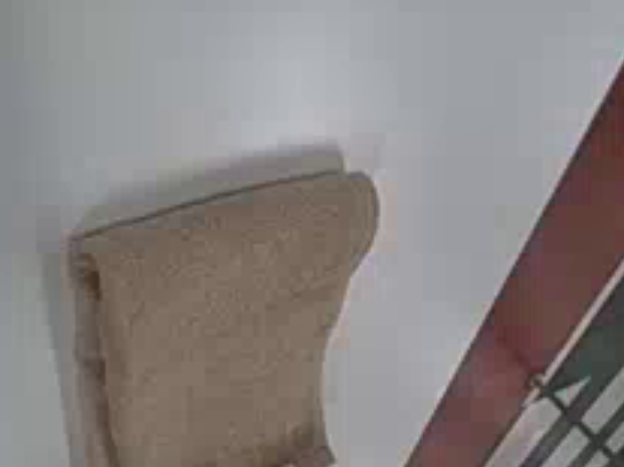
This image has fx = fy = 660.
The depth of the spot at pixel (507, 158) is 47 cm.
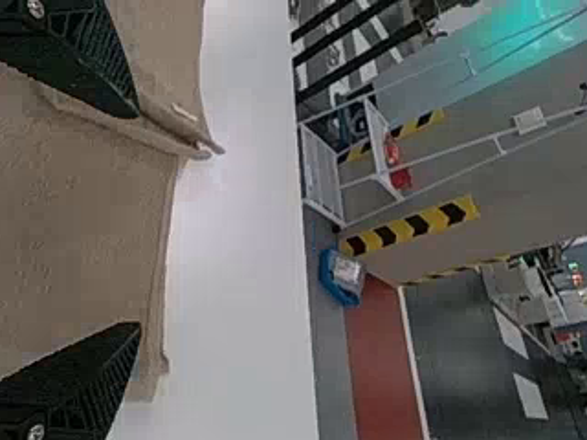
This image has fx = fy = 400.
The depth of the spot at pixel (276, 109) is 57 cm.
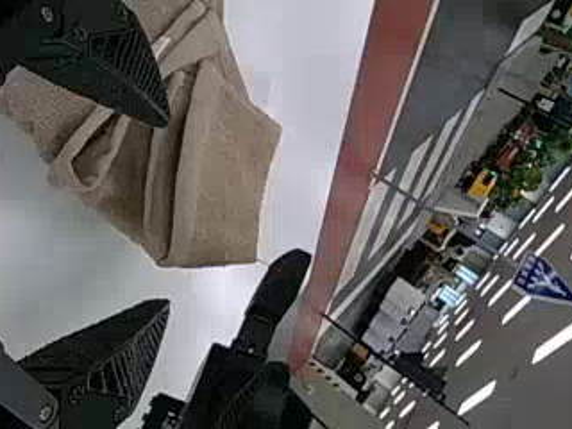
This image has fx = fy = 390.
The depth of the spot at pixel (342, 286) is 564 cm.
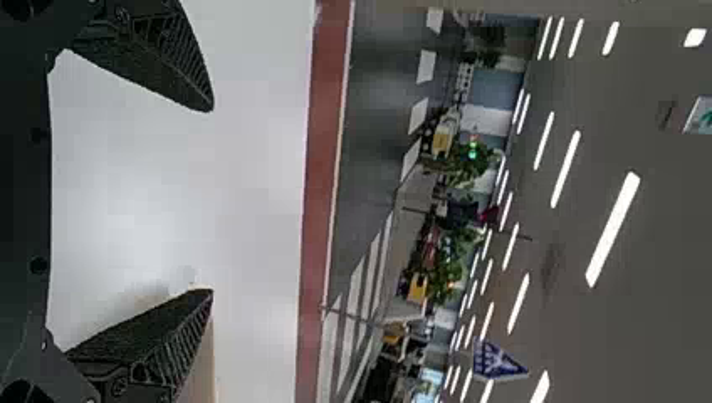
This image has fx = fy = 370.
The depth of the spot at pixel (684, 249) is 259 cm.
